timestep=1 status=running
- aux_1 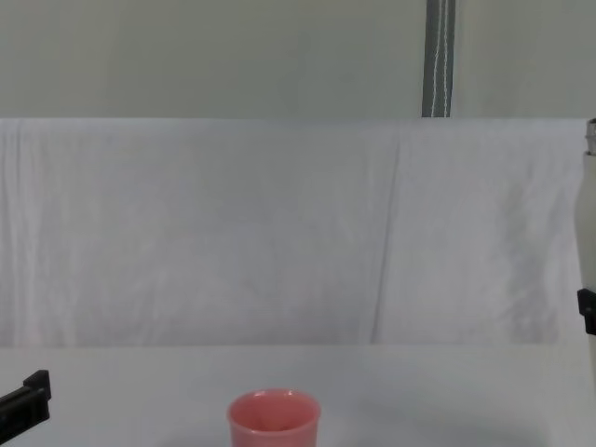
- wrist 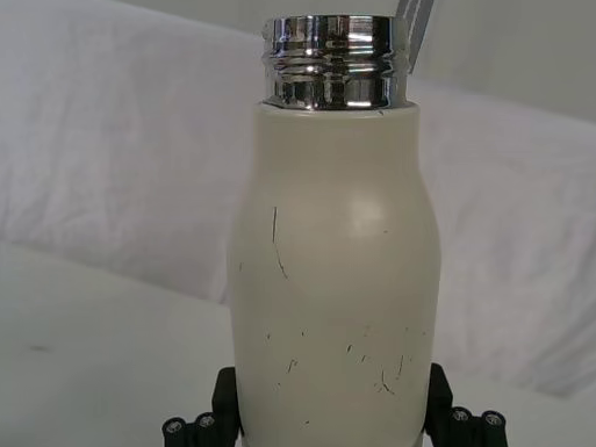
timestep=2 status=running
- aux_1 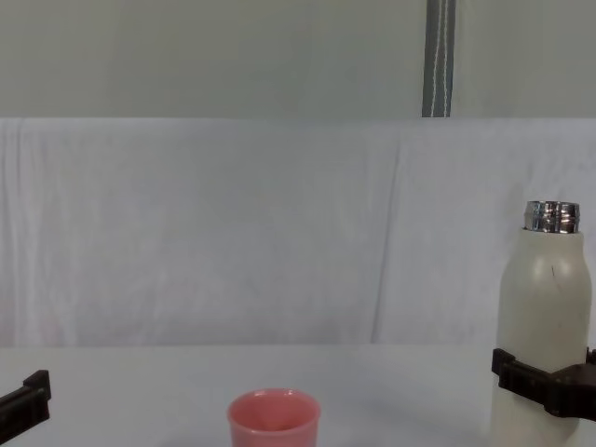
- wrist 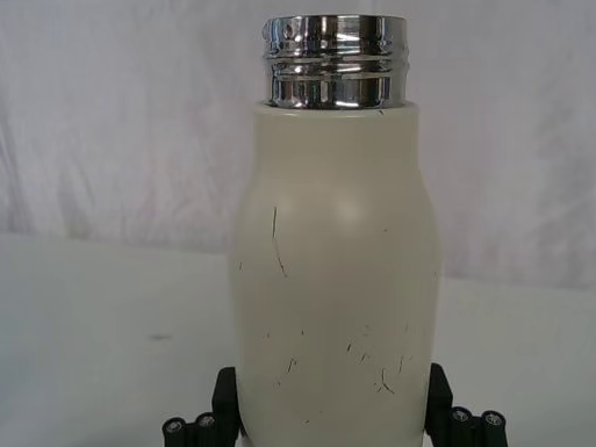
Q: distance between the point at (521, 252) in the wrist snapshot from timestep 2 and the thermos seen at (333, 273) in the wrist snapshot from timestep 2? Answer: Straight line: 42.6 centimeters.
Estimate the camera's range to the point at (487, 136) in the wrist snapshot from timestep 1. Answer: About 51.5 centimeters from the camera.
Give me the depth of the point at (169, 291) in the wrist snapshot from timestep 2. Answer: I'd estimate 46.1 centimeters.
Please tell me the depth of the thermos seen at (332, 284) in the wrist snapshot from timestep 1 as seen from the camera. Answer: Close to 12.1 centimeters.
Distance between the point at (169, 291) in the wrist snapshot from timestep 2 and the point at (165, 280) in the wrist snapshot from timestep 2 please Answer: I get 3.0 centimeters.
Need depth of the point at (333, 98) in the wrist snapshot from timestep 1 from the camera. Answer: Approximately 11.5 centimeters.
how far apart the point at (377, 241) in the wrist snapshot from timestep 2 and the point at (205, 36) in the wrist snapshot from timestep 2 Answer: Close to 46.9 centimeters.
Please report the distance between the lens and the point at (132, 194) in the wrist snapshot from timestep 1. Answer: It's 60.0 centimeters away.
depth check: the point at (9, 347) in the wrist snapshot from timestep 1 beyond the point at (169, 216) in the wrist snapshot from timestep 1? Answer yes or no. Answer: No.
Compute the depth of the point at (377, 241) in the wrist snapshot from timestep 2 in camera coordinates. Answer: It's about 12.0 centimeters away.
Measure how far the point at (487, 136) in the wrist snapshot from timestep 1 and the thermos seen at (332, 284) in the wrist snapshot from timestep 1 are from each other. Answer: Just about 46.0 centimeters.
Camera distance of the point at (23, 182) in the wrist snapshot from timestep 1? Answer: About 62.2 centimeters from the camera.
